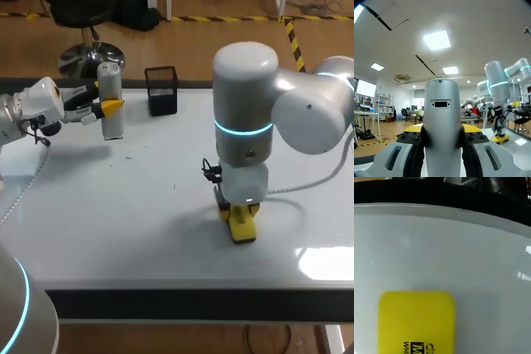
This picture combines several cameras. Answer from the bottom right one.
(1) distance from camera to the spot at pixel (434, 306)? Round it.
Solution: In this image, the depth of the spot at pixel (434, 306) is roughly 9 cm.
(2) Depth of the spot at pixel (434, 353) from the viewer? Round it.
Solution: In camera coordinates, the spot at pixel (434, 353) has a depth of 8 cm.
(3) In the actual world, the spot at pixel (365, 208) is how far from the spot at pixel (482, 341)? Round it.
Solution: From the spot at pixel (365, 208) to the spot at pixel (482, 341) it is 17 cm.
